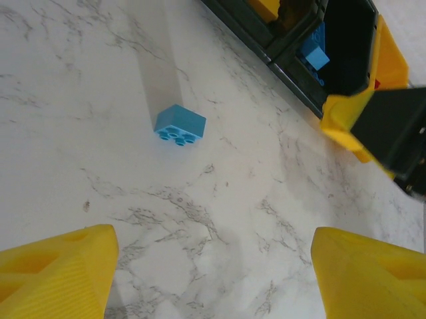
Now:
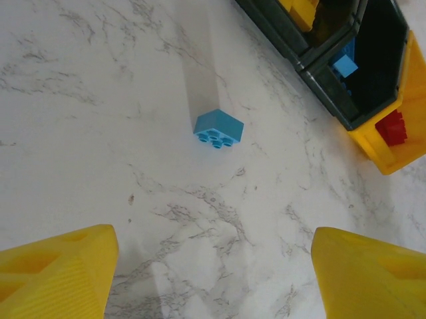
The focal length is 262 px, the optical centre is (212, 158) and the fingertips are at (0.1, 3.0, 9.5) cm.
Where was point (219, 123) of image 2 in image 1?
[178, 119]
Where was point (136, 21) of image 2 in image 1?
[81, 14]
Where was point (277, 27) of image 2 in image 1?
[238, 18]
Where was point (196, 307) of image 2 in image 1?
[167, 313]
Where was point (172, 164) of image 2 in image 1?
[132, 165]
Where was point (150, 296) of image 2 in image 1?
[113, 307]
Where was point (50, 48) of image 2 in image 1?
out of view
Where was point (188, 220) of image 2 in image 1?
[152, 224]
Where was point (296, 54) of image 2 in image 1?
[261, 46]
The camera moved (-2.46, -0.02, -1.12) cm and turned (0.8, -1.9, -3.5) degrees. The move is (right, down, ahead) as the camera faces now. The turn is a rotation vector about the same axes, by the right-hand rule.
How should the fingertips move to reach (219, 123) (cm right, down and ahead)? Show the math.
In image 1: (178, 119)
Lens distortion: small
Corrected for the turn = (178, 119) rotated by (-0.8, 1.9, 3.5) degrees = (189, 121)
Disparity in x = 189 - 219 = -30 px
Pixels from centre = 189 - 212 = -23 px
Depth = (focal length * move right - pixels from centre * move ahead) / disparity = (262 * (-2.46) - (-23) * (-1.12)) / (-30) = (-644.52 - 25.76) / (-30) = -670.28 / (-30) = 22.3 cm
Right of the camera = (x - centre x) * depth / focal length = (219 - 212) * 22.3 / 262 = 0.6 cm
Down from the camera = (y - centre y) * depth / focal length = (123 - 158) * 22.3 / 262 = -3.0 cm
Offset = (right, down, depth) - fingertips = (0.6, -3.0, 22.3) - (0.1, 3.0, 9.5) = (0.5, -6.0, 12.8) cm
Between the fingers? no
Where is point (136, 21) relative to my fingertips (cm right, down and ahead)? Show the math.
In image 1: (81, 14)
Lens distortion: small
Corrected for the turn = (81, 14) rotated by (-0.8, 1.9, 3.5) degrees = (101, 14)
Disparity in x = 101 - 136 = -35 px
Pixels from centre = 101 - 212 = -111 px
Depth = (focal length * move right - pixels from centre * move ahead) / disparity = (262 * (-2.46) - (-111) * (-1.12)) / (-35) = (-644.52 - 124.32) / (-35) = -768.84 / (-35) = 22.0 cm
Right of the camera ~ -6.5 cm
Down from the camera ~ -11.7 cm
Offset = (right, down, depth) - fingertips = (-6.5, -11.7, 22.0) - (0.1, 3.0, 9.5) = (-6.6, -14.7, 12.5) cm
Between the fingers? no
